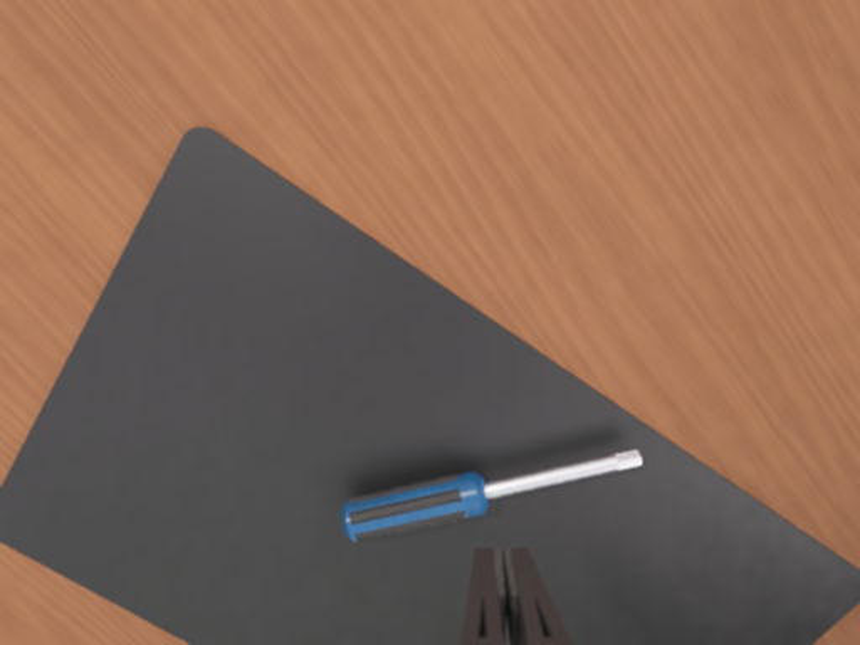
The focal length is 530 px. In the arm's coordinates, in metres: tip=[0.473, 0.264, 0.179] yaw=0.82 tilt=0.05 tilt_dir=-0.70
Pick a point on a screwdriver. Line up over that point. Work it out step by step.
Screwdriver: pixel (459, 496)
Going straight down, the gripper lands at: (475, 386)
Offset right in the picture: about -0.008 m
Offset up in the picture: about -0.043 m
Picture right, in the arm's axes = (cos(yaw), sin(yaw)) = (cos(0.82), sin(0.82)) = (0.682, 0.731)
Picture up, in the arm's axes = (-sin(yaw), cos(yaw)) = (-0.731, 0.682)
Move = offset right * picture right + offset up * picture up = -0.008 * (0.682, 0.731) + (-0.043) * (-0.731, 0.682) = (0.026, -0.035) m
Target = tip + move = (0.473, 0.264) + (0.026, -0.035) = (0.499, 0.229) m
Distance to move = sqrt(0.026^2 + (-0.035)^2) = 0.044 m
Lined up before the move (within 0.02 m)? 0.044 >= 0.02, so no
